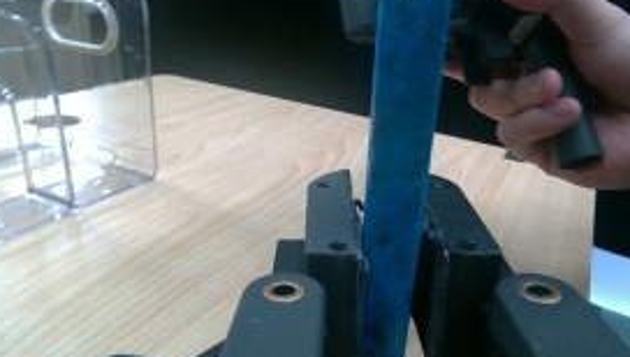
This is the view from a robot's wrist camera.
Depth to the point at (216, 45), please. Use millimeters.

1549 millimeters

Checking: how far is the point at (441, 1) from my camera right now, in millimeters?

70 millimeters

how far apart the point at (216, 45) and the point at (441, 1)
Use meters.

1.557 meters

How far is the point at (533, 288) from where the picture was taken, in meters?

0.072 meters

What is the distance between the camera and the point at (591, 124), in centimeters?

25.9 centimeters

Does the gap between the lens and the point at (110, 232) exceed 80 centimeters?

nope

